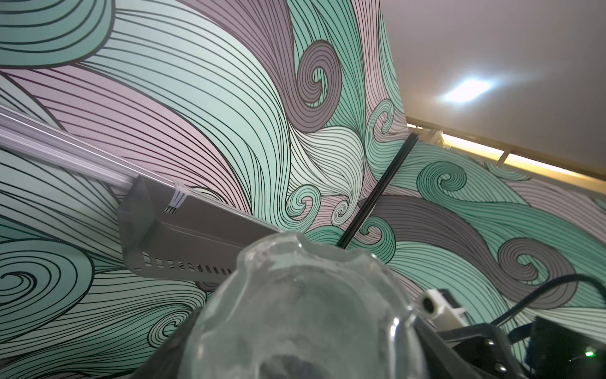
Looking at this photo, is pixel x=444, y=246 or pixel x=175, y=41 farther from where the picture was taken?
Answer: pixel x=444, y=246
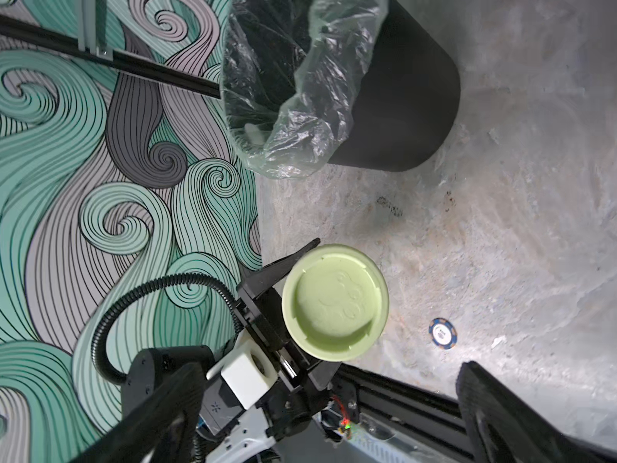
Looking at this photo, is pixel x=214, y=32 or pixel x=525, y=426 farther from where the picture was taken?
Answer: pixel x=214, y=32
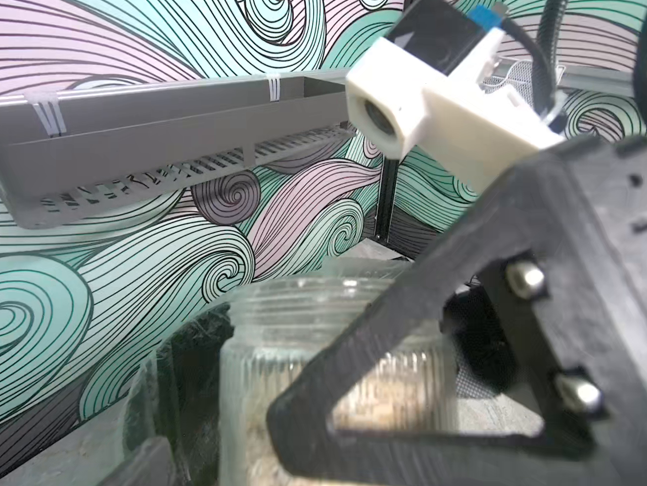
Looking at this photo, is pixel x=113, y=323 or pixel x=491, y=19 farther from where the picture was taken?
Answer: pixel x=113, y=323
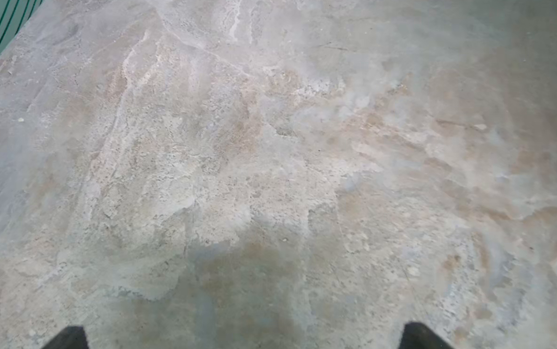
Looking at this photo, is pixel x=71, y=290 or pixel x=513, y=218 farther from where the picture was taken?
Answer: pixel x=513, y=218
